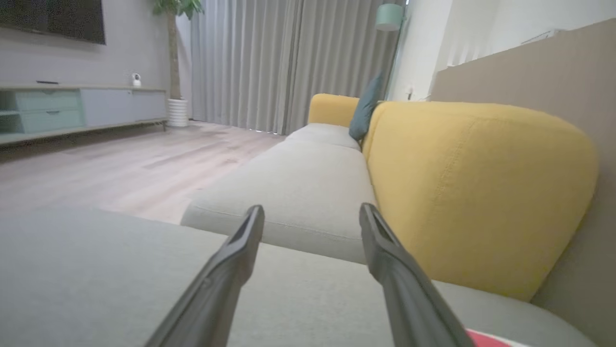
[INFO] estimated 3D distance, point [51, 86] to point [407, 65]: 9.8 feet
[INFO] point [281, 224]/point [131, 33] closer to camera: point [281, 224]
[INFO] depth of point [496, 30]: 4.3 feet
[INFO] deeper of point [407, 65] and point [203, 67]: point [203, 67]
